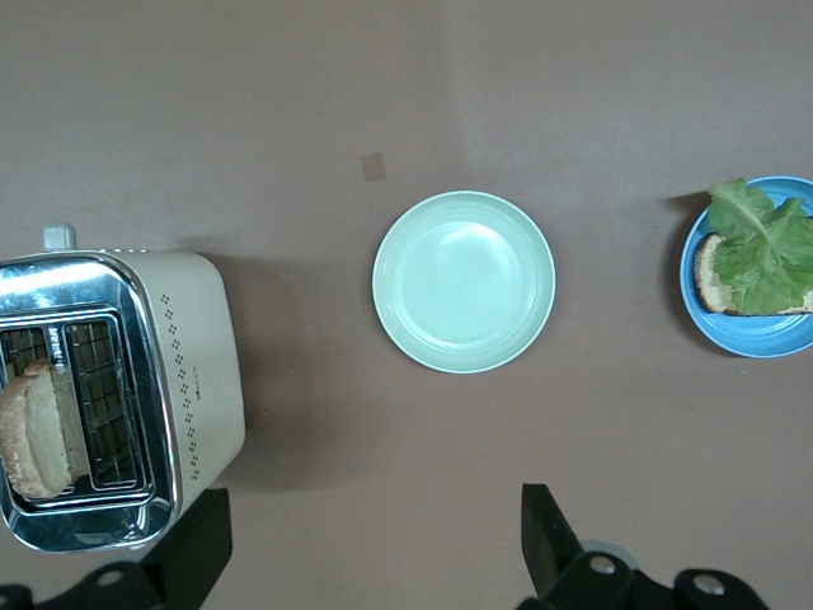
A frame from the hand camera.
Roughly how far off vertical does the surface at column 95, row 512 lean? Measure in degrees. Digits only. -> 87
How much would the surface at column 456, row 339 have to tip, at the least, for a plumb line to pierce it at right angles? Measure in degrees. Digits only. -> 3
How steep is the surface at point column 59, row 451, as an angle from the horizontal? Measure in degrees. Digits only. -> 89
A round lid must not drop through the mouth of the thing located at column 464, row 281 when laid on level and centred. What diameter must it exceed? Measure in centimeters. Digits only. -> 19
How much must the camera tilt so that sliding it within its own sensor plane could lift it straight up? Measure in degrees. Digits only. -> 84
